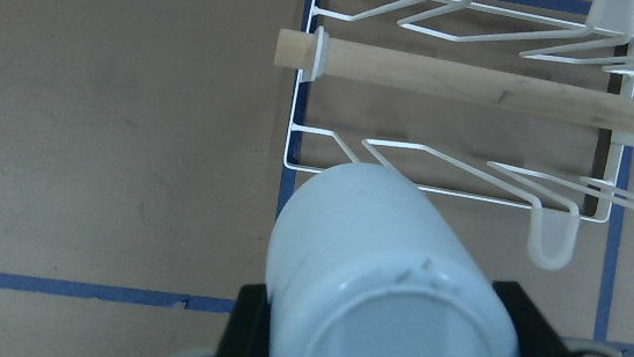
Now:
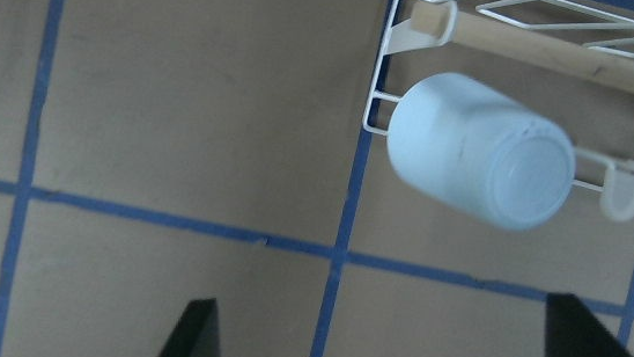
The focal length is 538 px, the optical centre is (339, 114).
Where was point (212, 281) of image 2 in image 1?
[127, 352]
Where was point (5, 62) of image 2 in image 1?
out of view
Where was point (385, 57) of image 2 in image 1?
[302, 85]
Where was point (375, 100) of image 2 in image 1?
[295, 134]
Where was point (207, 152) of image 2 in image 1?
[110, 208]
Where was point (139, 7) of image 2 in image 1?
[20, 51]
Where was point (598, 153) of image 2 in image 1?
[549, 173]
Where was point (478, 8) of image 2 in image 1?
[400, 23]
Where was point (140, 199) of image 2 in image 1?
[38, 267]
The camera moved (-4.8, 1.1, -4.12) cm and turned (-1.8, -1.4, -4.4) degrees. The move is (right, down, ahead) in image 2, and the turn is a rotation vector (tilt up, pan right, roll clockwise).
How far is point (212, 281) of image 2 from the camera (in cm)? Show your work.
Same point in image 1: (127, 352)
Lens distortion: small
Corrected for the turn = (127, 352) rotated by (1.8, 1.4, 4.4) degrees = (128, 314)
Parallax in x = 128 - 212 = -84 px
Pixels from centre = 128 - 339 = -211 px
Depth = (focal length × move right - pixels from centre × move ahead) / parallax = (538 × (-4.8) - (-211) × (-4.12)) / (-84) = (-2582.4 - 869.32) / (-84) = -3451.72 / (-84) = 41.1 cm
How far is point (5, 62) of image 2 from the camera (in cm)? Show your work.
Same point in image 1: out of view, so can't triangulate
Depth by eye ≈ 38.8 cm
